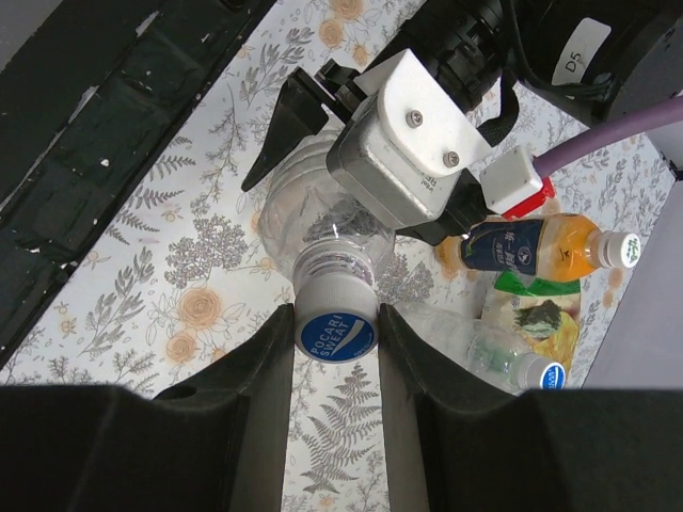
Is the 20 mm opening of the gripper too small for the small orange bottle?
Answer: Yes
To be horizontally centred in the wrist-camera photo, does the snack bag at x=539, y=309 need to move right or left?
Answer: Left
